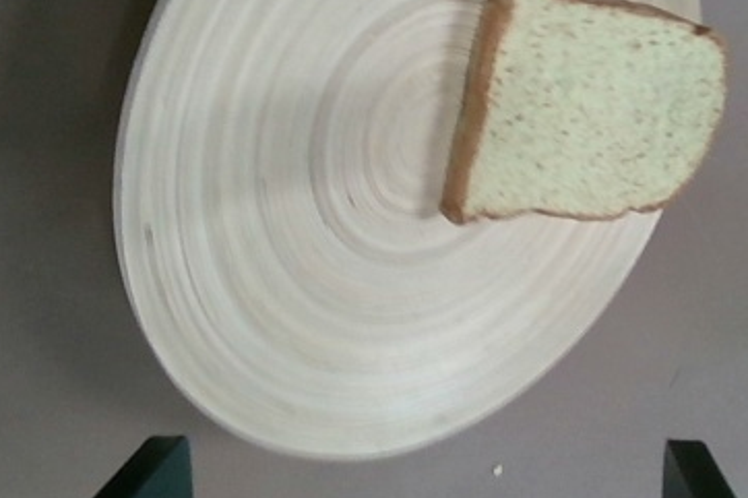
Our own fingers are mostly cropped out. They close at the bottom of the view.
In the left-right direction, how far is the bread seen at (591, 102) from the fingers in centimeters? right: 6.5
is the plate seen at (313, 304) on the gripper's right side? No.
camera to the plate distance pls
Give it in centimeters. 35.1
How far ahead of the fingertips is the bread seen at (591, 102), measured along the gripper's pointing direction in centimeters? 22.8
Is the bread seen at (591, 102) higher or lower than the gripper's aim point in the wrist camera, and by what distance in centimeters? up: 8.2
